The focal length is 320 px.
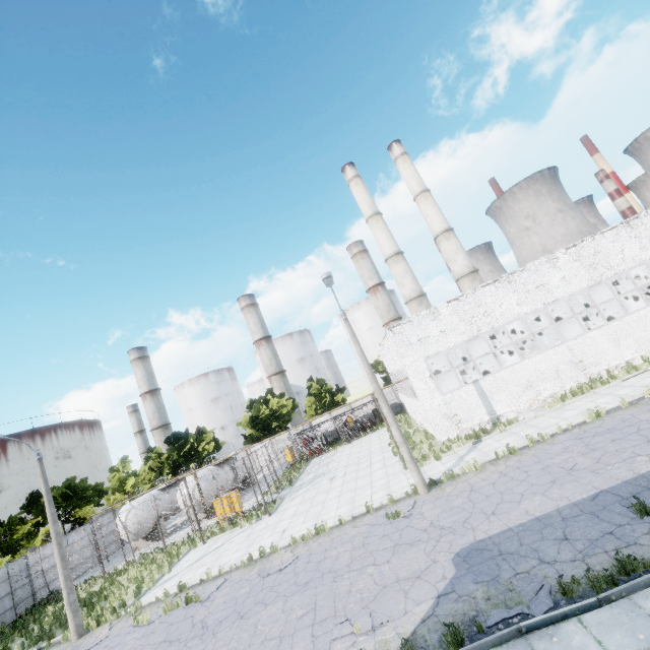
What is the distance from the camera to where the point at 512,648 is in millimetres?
5953

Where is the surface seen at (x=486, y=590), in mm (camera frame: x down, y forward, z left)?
(6142, 7516, -3746)

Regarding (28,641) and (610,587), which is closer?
(610,587)

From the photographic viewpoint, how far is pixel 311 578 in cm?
1141

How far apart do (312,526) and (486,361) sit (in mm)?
18370

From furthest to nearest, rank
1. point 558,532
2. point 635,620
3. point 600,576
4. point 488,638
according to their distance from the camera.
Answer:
point 558,532, point 600,576, point 488,638, point 635,620

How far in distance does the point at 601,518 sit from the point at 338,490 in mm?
14624

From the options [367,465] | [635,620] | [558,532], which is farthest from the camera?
[367,465]

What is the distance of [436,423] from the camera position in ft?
64.8

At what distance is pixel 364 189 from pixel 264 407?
32.5m

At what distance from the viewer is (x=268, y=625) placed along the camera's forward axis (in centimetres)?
983

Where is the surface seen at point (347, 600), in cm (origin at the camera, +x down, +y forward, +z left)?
(792, 934, -66)

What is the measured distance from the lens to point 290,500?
900 inches

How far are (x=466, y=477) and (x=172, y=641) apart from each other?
12523mm

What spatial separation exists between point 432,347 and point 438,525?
11188 mm

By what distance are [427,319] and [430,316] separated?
28cm

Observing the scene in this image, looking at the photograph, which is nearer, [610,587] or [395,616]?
[610,587]

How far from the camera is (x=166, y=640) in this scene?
37.9ft

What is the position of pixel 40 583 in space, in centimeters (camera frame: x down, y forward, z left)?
(2034, 2558, 2242)

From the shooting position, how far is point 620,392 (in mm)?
15883

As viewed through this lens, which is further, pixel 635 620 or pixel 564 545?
pixel 564 545

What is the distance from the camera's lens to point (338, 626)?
8.42 meters

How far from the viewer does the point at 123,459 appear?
4144cm
